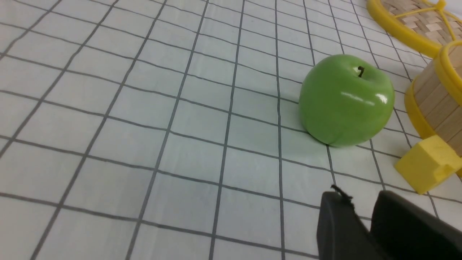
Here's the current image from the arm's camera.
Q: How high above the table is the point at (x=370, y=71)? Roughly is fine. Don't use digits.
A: Three inches.
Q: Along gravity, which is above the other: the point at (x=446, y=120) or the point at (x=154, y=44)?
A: The point at (x=446, y=120).
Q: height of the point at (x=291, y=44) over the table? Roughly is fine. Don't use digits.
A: Zero inches.
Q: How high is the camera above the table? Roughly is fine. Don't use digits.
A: Eight inches.
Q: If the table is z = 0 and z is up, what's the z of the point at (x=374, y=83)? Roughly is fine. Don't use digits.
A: Three inches.
